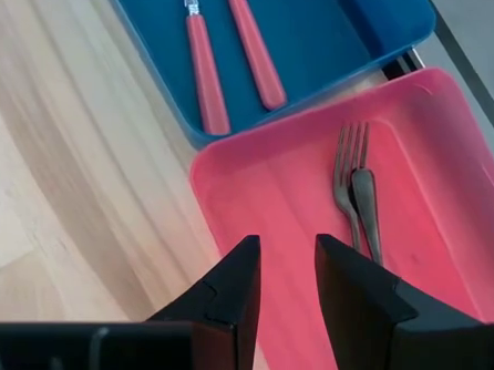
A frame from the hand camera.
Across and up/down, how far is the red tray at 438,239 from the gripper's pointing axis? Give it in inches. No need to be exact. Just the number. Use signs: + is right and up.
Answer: (5, -3)
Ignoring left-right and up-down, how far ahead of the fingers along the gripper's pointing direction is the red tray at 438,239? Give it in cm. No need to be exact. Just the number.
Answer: 16
